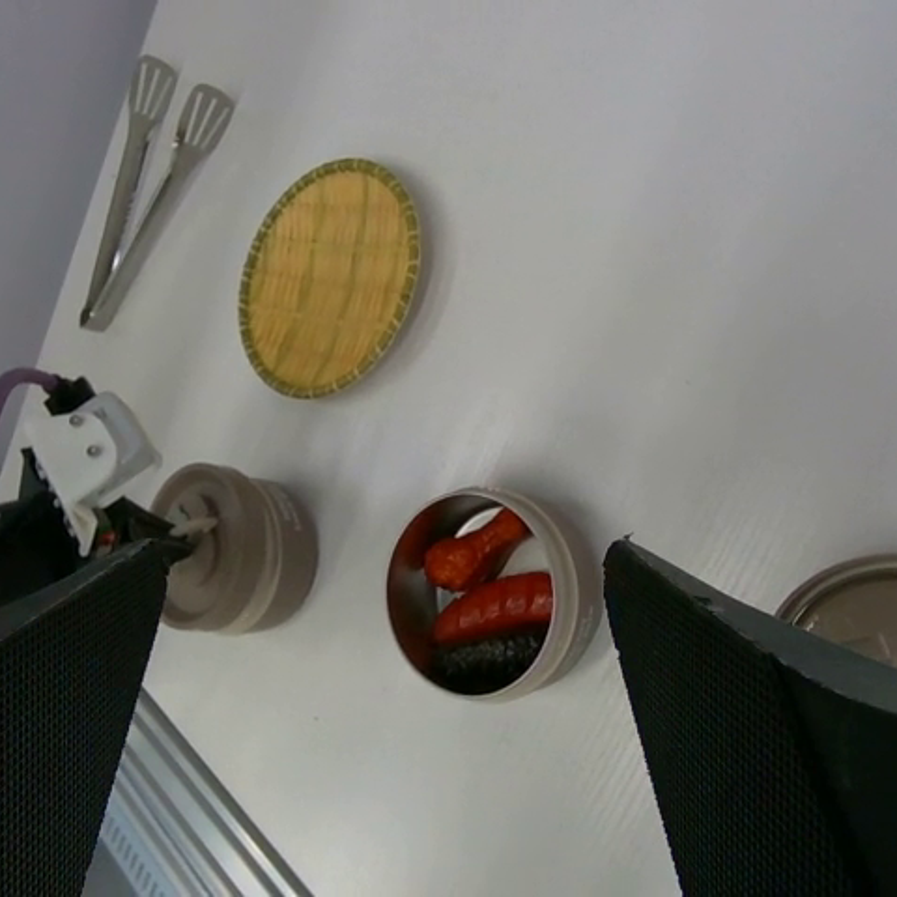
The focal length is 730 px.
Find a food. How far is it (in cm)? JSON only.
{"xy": [462, 561], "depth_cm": 41.7}
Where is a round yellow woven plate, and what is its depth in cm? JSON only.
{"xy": [329, 275], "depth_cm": 55.0}
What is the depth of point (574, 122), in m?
0.447
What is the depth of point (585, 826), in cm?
39.2
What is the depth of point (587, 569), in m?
0.392
